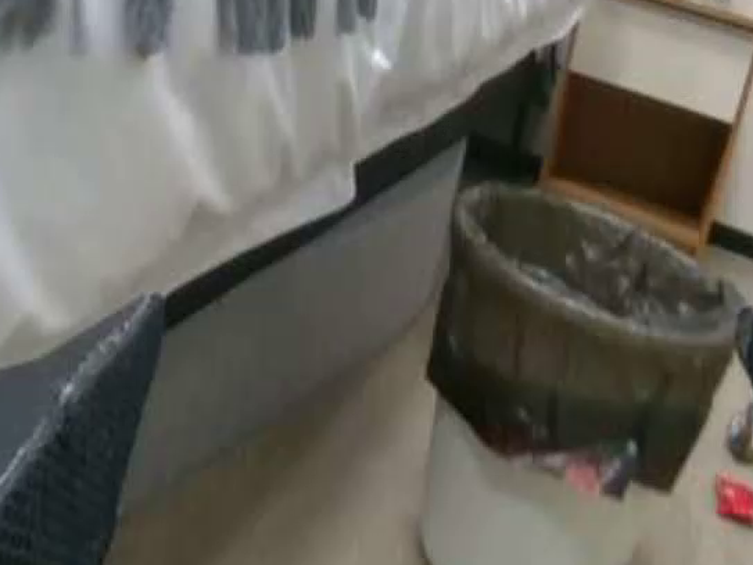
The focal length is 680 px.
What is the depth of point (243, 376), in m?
0.692
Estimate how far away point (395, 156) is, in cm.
86.1
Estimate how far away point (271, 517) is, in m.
0.650
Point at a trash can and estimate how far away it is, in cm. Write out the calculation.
Location: (581, 349)
Opposite edges: (438, 399), (694, 442)
Size in pixels = √((694 − 438)² + (442 − 399)²) = 260 px
True size ≈ 20.6 cm
Depth = focal length × true size / size in pixels = 680 × 20.6 / 260 = 53.9 cm
